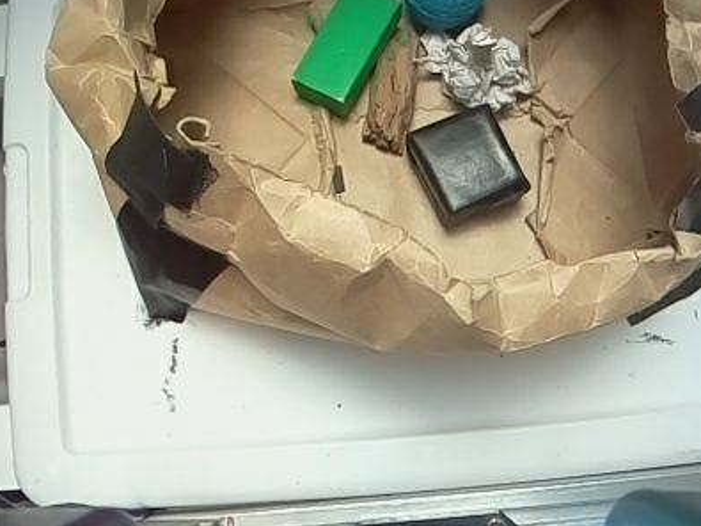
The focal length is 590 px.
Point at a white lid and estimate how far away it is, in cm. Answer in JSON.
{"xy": [405, 391], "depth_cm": 28.9}
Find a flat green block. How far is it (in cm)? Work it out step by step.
Pixel: (346, 47)
Edge pixels: (318, 30), (375, 62)
Size in pixels = √((375 - 318)² + (62 - 30)²) = 65 px
Actual size ≈ 3.3 cm
Depth = focal length · actual size / size in pixels = 590 · 3.3 / 65 = 30.0 cm
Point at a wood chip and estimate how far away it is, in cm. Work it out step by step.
Pixel: (391, 105)
Edge pixels: (384, 151), (398, 27)
Size in pixels = √((398 - 384)² + (151 - 27)²) = 125 px
Actual size ≈ 6.6 cm
Depth = focal length · actual size / size in pixels = 590 · 6.6 / 125 = 31.2 cm
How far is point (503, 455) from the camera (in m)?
0.286
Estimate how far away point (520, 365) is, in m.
0.289
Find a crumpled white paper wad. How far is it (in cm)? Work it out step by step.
Pixel: (476, 66)
Edge pixels: (441, 77), (522, 60)
Size in pixels = √((522 - 441)² + (77 - 60)²) = 83 px
Actual size ≈ 4.2 cm
Depth = focal length · actual size / size in pixels = 590 · 4.2 / 83 = 29.9 cm
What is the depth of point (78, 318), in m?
0.296
